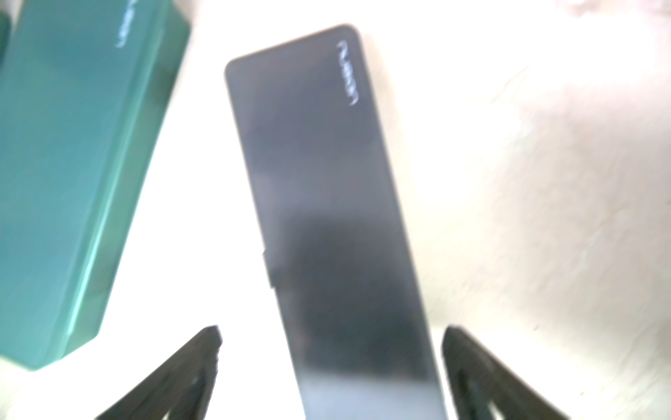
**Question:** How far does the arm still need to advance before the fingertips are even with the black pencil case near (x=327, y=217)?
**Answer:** 1.6 inches.

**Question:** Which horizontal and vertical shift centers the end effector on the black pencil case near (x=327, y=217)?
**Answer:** Left 0.1 inches and up 1.3 inches.

